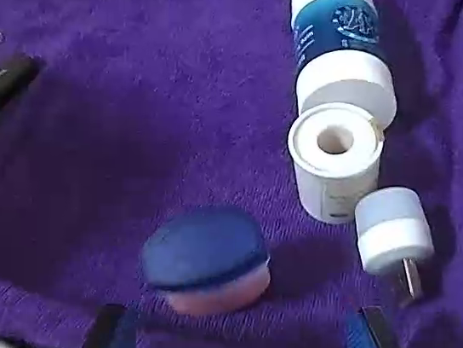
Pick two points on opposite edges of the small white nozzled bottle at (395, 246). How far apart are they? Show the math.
Actual size ≈ 3.6 cm
Edge pixels: (385, 188), (406, 302)
Apparent size = sqrt((406 - 385)^2 + (302 - 188)^2) = 116 px
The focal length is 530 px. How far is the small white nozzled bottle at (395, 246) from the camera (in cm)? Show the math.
Distance from the camera = focal length * actual size / apparent size = 530 * 3.6 / 116 = 16.4 cm
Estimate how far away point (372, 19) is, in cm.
19.5
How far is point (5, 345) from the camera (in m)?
0.154
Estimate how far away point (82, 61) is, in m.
0.254
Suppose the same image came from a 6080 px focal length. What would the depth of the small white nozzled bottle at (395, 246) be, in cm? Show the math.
Distance from the camera = focal length * actual size / apparent size = 6080 * 3.6 / 116 = 188.7 cm
